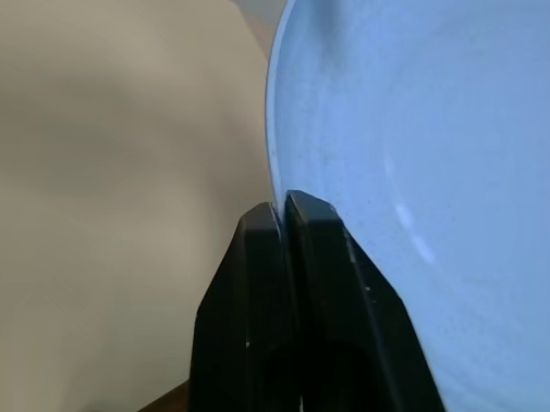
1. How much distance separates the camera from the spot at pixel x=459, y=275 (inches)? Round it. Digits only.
5
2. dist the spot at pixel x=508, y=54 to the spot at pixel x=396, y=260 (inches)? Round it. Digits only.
3
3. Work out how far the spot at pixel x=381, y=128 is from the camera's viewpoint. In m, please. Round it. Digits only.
0.12
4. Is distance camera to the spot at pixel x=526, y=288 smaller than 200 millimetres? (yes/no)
Yes
